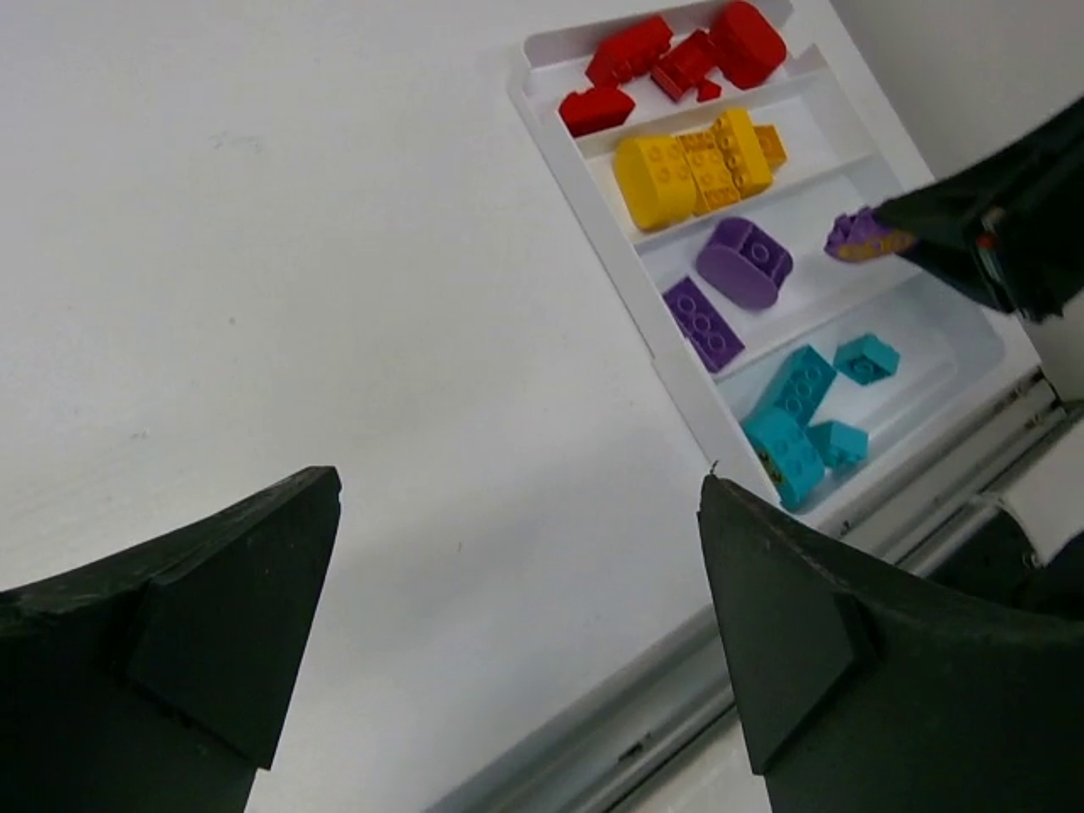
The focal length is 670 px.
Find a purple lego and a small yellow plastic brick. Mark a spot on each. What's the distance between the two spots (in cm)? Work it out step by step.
Purple lego: pixel (742, 263), depth ≈ 44.3 cm
Small yellow plastic brick: pixel (652, 173), depth ≈ 43.8 cm
Gap in the image plane ≈ 8.4 cm
Depth gap = 44.3 - 43.8 = 0.5 cm
Total distance = √(gap in the image plane² + depth gap²) = √(8.4² + 0.5²) = 8.4 cm
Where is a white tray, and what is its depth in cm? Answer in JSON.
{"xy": [852, 153], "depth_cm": 54.8}
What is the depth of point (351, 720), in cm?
33.8
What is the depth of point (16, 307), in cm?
33.3
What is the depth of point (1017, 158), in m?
0.339
